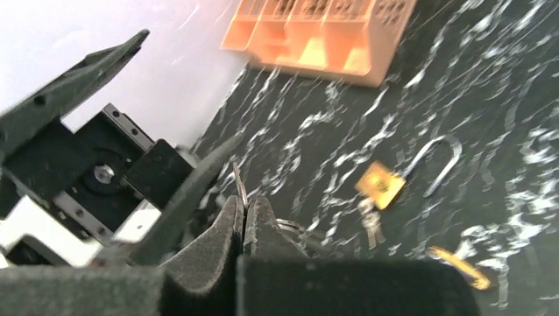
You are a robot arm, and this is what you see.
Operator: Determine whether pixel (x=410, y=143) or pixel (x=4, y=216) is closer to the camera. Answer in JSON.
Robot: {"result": "pixel (x=4, y=216)"}
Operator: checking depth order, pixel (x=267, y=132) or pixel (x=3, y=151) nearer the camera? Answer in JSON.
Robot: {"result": "pixel (x=3, y=151)"}
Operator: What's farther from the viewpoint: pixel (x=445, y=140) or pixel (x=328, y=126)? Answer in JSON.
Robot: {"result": "pixel (x=328, y=126)"}
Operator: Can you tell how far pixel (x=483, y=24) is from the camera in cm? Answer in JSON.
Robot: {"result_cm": 52.1}
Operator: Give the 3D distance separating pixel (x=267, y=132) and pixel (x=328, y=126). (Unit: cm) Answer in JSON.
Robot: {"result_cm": 13.7}
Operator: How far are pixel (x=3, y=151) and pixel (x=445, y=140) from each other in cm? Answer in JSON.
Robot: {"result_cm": 47.7}
